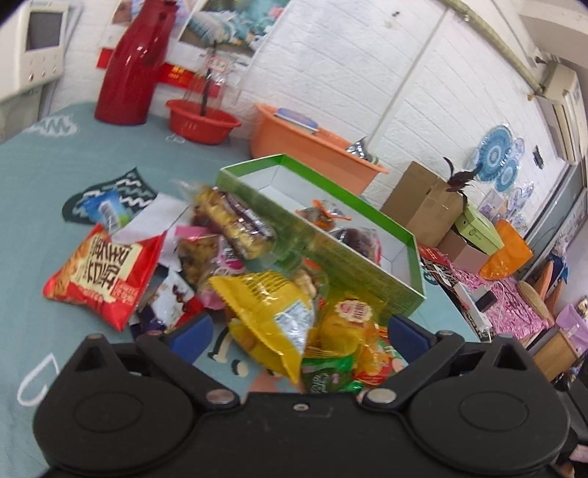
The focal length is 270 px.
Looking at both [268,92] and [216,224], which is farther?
[268,92]

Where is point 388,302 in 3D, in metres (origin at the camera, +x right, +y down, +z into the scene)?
(0.098, 0.057, 0.293)

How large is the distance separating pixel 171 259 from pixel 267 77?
0.597m

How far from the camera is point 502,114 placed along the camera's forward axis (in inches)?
33.86

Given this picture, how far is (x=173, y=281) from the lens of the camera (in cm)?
17.1

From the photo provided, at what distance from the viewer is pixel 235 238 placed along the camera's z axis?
0.218 metres

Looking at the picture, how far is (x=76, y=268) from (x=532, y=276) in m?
3.226

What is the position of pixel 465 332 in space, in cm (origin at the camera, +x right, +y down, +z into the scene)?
(29.4, 14.5, 41.3)

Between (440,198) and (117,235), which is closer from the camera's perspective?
(117,235)

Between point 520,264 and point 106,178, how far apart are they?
63.61 inches

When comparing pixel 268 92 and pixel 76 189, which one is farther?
pixel 268 92

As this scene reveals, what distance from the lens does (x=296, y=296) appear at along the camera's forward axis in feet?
0.668

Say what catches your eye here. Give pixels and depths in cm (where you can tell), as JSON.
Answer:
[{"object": "teal tablecloth", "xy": [37, 191]}, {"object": "yellow snack bag", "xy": [274, 318], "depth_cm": 18.3}]

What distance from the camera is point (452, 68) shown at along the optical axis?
0.687 metres

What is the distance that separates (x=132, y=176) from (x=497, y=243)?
4.254ft

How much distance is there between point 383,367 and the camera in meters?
0.229

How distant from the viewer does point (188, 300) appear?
0.185 metres

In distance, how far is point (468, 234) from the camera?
0.960 meters
